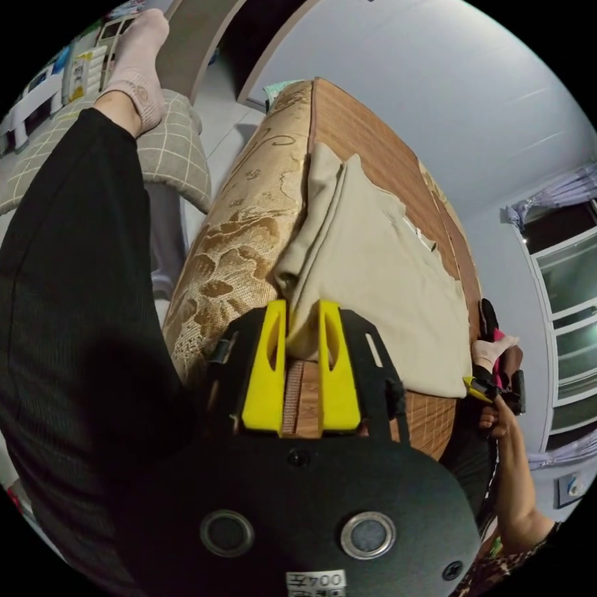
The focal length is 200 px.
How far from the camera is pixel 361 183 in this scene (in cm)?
28.7

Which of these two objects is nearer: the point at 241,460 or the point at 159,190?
the point at 241,460

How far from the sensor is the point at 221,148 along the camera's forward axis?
93.3 centimetres

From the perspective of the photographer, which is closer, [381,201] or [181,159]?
[181,159]

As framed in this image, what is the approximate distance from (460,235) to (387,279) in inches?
57.13

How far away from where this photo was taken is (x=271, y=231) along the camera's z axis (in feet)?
0.71

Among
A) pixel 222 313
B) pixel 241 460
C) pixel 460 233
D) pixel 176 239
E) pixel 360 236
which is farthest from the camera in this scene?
pixel 460 233

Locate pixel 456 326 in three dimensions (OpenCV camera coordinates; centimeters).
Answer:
(43.1, 7.1, 42.8)

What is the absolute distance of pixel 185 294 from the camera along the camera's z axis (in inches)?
8.10

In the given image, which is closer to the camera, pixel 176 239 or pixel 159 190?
pixel 159 190

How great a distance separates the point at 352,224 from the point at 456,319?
0.43 m

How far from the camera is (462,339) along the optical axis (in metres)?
0.45

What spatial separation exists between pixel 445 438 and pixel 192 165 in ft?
2.65

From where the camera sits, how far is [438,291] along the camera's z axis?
1.267 ft

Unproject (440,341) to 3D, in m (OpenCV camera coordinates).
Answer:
(0.296, 0.087, 0.338)

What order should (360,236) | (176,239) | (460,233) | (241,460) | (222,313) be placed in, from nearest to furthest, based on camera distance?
1. (241,460)
2. (222,313)
3. (360,236)
4. (176,239)
5. (460,233)

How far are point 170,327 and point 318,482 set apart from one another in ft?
0.73

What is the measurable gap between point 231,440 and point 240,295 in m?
0.15

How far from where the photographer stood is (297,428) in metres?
0.16

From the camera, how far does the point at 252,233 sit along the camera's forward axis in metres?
0.21

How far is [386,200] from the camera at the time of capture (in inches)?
14.10

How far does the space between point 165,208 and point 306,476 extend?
0.40 meters

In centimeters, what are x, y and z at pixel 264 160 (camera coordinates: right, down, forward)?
(-5.4, -22.4, 27.2)
